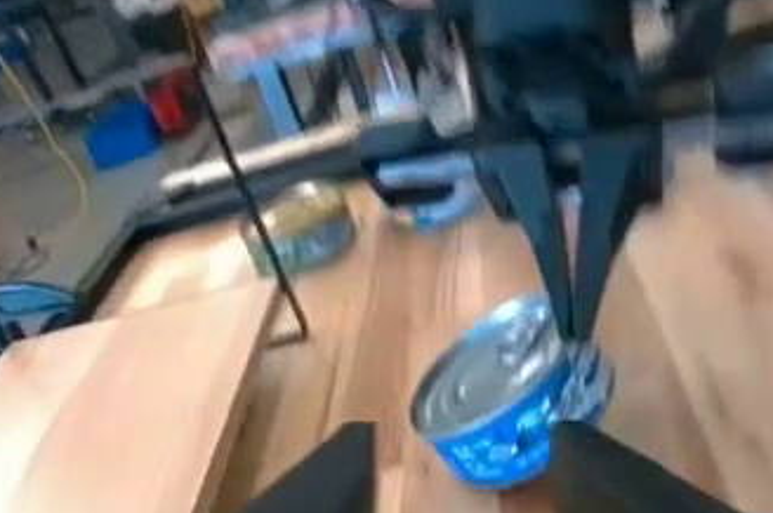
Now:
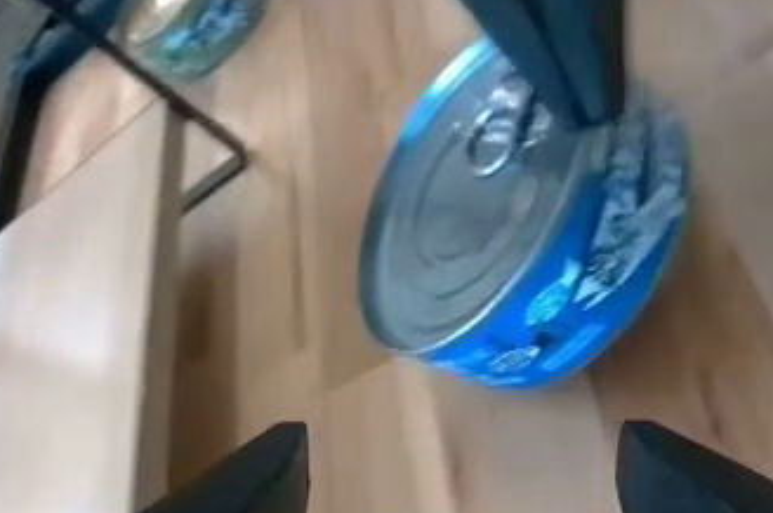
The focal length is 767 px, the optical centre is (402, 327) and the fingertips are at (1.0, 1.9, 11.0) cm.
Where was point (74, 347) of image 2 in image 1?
[165, 406]
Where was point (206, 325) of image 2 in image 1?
[245, 428]
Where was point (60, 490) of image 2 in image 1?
[137, 486]
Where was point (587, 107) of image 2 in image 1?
[575, 330]
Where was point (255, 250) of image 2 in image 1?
[296, 391]
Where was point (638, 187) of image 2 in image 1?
[586, 378]
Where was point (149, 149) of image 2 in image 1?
[260, 300]
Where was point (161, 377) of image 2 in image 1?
[232, 436]
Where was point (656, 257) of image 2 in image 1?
[589, 416]
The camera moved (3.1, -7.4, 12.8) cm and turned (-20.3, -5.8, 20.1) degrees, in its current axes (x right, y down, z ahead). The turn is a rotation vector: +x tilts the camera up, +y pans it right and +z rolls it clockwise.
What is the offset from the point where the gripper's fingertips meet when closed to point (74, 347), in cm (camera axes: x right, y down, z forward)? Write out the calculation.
In image 1: (165, 406)
Lens distortion: small
Corrected for the turn = (165, 406) rotated by (20.3, 5.8, -20.1) degrees = (239, 200)
Shift in x = 239 - 74 = 165 px
Pixels from centre = 239 - 402 = -163 px
Depth = (focal length * move right - pixels from centre * move ahead) / shift = (767 * 3.1 - (-163) * 12.8) / 165 = (2377.7 - (-2086.4)) / 165 = 4464.1 / 165 = 27.1 cm
Right of the camera = (x - centre x) * depth / focal length = (74 - 402) * 27.1 / 767 = -11.6 cm
Down from the camera = (y - centre y) * depth / focal length = (347 - 327) * 27.1 / 767 = 0.7 cm
From the fingertips = (right, down, depth) - fingertips = (-11.6, 0.7, 27.1) - (1.0, 1.9, 11.0) = (-12.6, -1.2, 16.1) cm
Would the fingertips close on that exact spot? no
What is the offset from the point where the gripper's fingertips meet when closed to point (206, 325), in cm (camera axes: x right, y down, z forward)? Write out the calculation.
In image 1: (245, 428)
Lens distortion: small
Corrected for the turn = (245, 428) rotated by (20.3, 5.8, -20.1) degrees = (319, 193)
Shift in y = 193 - 325 = -132 px
Pixels from centre = 193 - 327 = -134 px
Depth = (focal length * move down - pixels from centre * move ahead) / shift = (767 * (-7.4) - (-134) * 12.8) / (-132) = (-5675.8 - (-1715.2)) / (-132) = -3960.6 / (-132) = 30.0 cm
Right of the camera = (x - centre x) * depth / focal length = (206 - 402) * 30.0 / 767 = -7.7 cm
Down from the camera = (y - centre y) * depth / focal length = (325 - 327) * 30.0 / 767 = -0.1 cm
From the fingertips = (right, down, depth) - fingertips = (-7.7, -0.1, 30.0) - (1.0, 1.9, 11.0) = (-8.7, -2.0, 19.0) cm
Would the fingertips close on that exact spot? no
